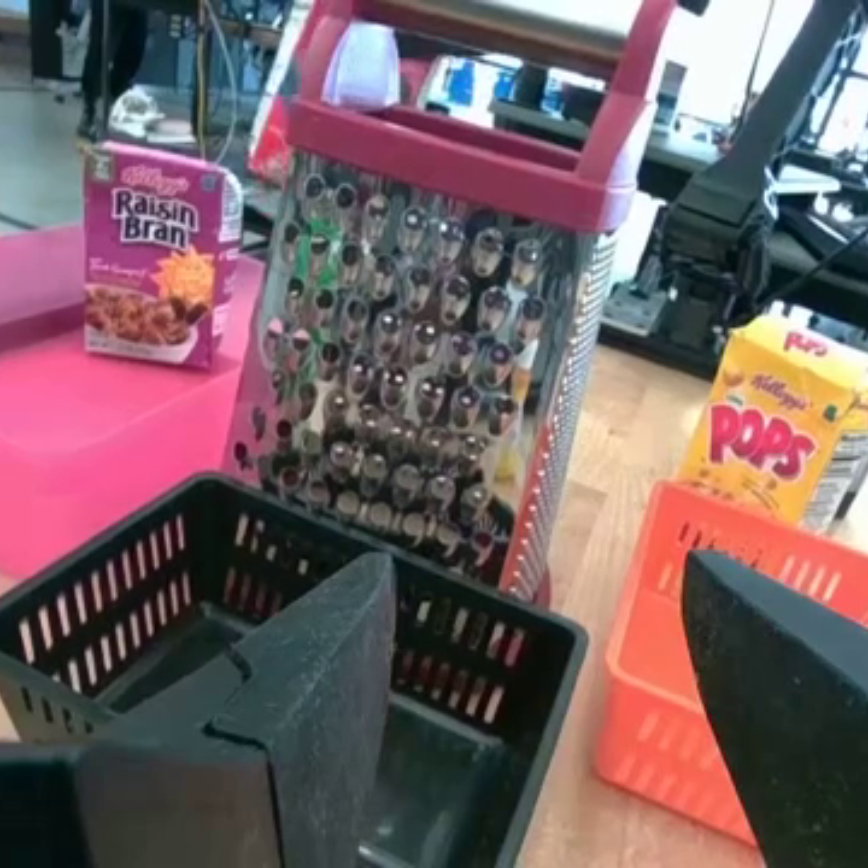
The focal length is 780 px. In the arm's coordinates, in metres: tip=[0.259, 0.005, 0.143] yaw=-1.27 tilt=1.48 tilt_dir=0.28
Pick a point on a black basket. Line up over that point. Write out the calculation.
Black basket: at (452, 763)
Where the gripper would land: below the image
Error right in the image ≈ 0.025 m
Error up in the image ≈ 0.107 m
Image right, in the arm's axes = (cos(yaw), sin(yaw)) = (cos(-1.27), sin(-1.27)) = (0.296, -0.955)
Image up, in the arm's axes = (-sin(yaw), cos(yaw)) = (0.955, 0.296)
Move = error right · image right + error up · image up = 0.025 · (0.296, -0.955) + 0.107 · (0.955, 0.296) = (0.110, 0.008) m
Target = tip + move = (0.259, 0.005) + (0.110, 0.008) = (0.369, 0.013) m
Length of the move = √(0.110² + 0.008²) = 0.110 m
Lined up to begin with (within 0.02 m)? 0.110 ≥ 0.02, so no
